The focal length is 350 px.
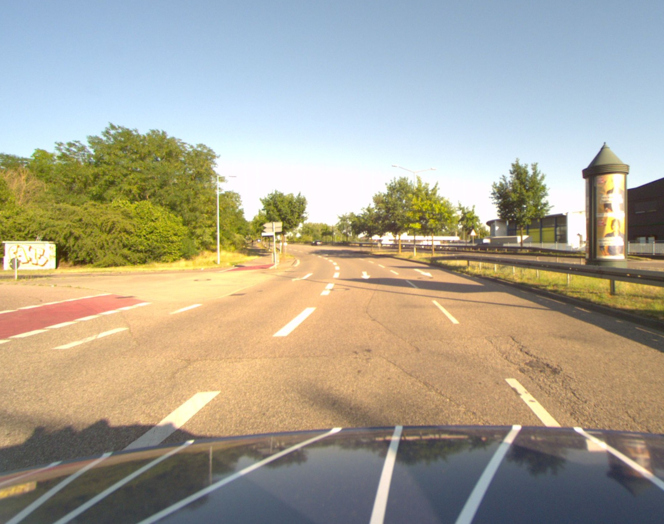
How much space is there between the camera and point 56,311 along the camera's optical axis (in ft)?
37.8

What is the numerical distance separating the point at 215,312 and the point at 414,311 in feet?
18.0

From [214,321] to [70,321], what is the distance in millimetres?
3549

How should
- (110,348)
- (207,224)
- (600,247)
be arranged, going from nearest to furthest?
(110,348) → (600,247) → (207,224)

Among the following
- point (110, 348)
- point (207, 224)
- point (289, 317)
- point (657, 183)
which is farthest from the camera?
point (207, 224)

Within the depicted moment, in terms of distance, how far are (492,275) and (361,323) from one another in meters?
9.30

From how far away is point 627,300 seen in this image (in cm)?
714

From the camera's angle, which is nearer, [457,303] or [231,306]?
[457,303]

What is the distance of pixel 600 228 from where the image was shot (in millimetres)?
12139

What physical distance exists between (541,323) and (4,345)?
401 inches

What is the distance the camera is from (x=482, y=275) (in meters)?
15.1

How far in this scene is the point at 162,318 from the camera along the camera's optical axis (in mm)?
9778

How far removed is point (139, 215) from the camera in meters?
33.4

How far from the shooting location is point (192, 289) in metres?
16.2

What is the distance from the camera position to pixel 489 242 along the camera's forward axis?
1776 inches

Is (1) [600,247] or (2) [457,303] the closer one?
(2) [457,303]

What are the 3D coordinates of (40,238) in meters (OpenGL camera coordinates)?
(-21.12, 1.84, -31.10)

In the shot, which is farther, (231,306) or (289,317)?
(231,306)

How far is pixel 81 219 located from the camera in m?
31.2

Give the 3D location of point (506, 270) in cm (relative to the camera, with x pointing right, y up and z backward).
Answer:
(819, -40, -1494)

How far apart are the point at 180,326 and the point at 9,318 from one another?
4997mm

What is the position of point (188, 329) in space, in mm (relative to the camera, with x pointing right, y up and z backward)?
(-2920, -1432, -8320)

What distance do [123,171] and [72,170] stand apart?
7.00 metres
